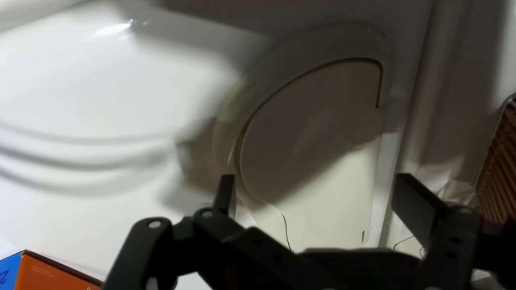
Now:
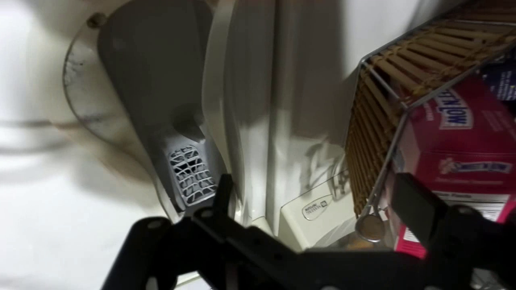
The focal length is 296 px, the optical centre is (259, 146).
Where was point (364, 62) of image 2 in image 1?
[511, 101]
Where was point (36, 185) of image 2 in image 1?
hidden
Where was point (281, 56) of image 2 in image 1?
[418, 104]
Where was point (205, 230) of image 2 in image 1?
on the gripper
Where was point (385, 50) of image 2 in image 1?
out of view
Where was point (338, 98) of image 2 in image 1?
[475, 137]
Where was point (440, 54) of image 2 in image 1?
out of view
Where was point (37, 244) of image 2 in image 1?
hidden
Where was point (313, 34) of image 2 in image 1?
[455, 80]
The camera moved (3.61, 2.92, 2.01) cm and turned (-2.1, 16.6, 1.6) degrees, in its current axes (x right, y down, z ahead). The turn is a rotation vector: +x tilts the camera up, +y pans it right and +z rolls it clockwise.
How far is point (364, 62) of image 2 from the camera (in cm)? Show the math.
Match in image 1: (511, 101)
Lens distortion: small
Corrected for the turn = (511, 101) rotated by (2.1, -16.6, -1.6) degrees = (389, 93)
Disparity in y = 93 − 62 = 31 px
Pixels from centre = 93 − 146 = -53 px
Depth = (focal length × move down − pixels from centre × move ahead) ÷ disparity = (296 × 2.92 − (-53) × 2.01) ÷ 31 = (864.32 − (-106.53)) ÷ 31 = 970.85 ÷ 31 = 31.3 cm
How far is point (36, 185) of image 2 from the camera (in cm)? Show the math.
Match in image 1: hidden, so can't triangulate
Depth by eye ≈ 20.5 cm
